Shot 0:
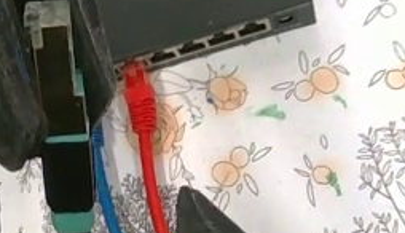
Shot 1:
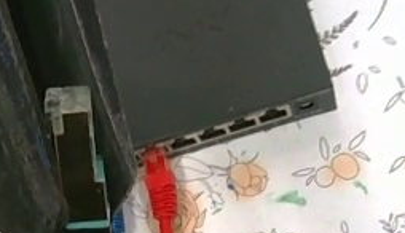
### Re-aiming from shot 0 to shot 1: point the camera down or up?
up

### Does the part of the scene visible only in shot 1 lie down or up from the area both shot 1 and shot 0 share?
up

